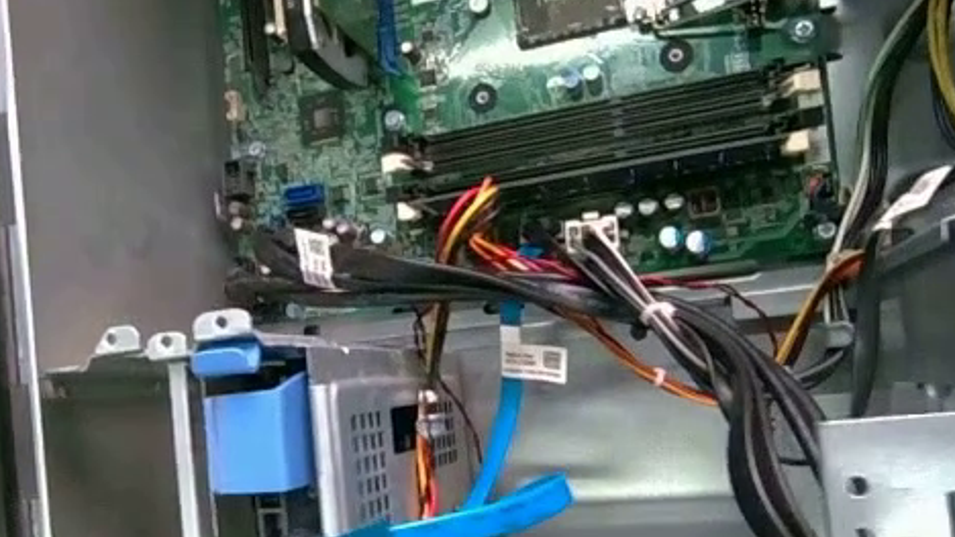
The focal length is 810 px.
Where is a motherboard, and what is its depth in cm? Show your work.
Location: (605, 43)
Endpoints: (225, 75), (823, 75)
Span in the image = 823 - 225 = 598 px
True span ≈ 24.6 cm
Distance from the camera = focal length · true span / span in the image = 810 · 24.6 / 598 = 33.3 cm
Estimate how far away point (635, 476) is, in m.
0.326
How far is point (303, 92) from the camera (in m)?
0.360
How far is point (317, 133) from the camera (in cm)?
35.6
